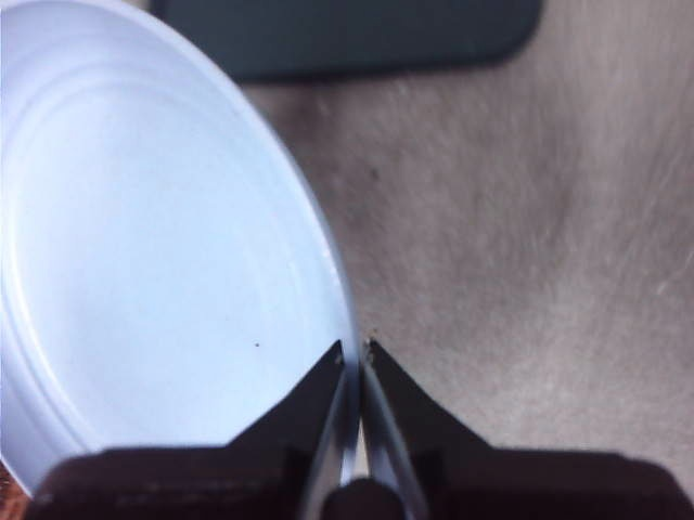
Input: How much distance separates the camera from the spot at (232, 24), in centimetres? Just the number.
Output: 31.5
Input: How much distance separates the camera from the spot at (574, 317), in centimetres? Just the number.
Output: 22.3
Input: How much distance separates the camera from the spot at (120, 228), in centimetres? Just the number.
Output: 17.8
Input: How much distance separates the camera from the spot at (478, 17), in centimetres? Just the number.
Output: 24.8
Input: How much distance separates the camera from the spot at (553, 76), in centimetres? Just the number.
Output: 23.7
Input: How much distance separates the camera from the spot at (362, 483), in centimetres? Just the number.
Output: 7.2
